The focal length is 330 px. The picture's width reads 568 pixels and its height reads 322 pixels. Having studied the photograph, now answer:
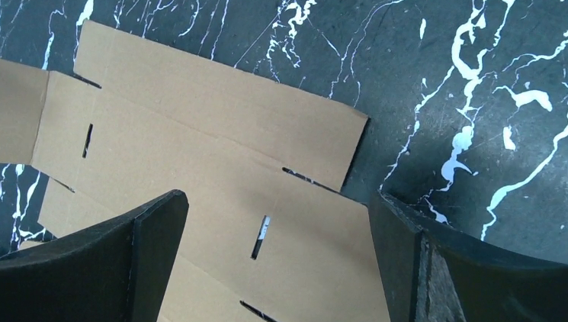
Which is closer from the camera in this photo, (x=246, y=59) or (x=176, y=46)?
(x=246, y=59)

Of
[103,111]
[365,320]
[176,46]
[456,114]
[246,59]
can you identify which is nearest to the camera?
[456,114]

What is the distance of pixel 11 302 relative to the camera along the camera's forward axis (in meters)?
0.058

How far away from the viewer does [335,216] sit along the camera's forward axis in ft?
0.622

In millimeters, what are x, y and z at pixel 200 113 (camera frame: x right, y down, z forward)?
(-57, -33, 228)

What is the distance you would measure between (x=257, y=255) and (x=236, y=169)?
0.186 feet

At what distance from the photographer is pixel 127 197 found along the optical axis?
0.847ft

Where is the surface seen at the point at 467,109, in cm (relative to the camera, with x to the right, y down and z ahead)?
(9.1, -2.5, 16.0)

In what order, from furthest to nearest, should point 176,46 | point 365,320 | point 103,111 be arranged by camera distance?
point 103,111 > point 176,46 > point 365,320

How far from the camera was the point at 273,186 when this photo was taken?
0.206m

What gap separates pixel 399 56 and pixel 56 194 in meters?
0.302

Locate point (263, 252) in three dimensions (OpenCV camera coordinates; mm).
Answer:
(-13, 58, 209)

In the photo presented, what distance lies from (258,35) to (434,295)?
0.178m

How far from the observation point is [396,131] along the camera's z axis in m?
0.174

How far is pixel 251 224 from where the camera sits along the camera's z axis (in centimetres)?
21.2

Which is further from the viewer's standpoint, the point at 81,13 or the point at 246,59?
the point at 81,13

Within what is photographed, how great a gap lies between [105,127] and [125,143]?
0.026 metres

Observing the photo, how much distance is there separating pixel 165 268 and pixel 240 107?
0.382 ft

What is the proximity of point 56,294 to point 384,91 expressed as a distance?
0.162 metres

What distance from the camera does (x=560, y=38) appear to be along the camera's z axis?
0.471 feet

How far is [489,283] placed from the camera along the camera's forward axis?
0.060 metres

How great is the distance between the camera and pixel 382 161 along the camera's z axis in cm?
17.8
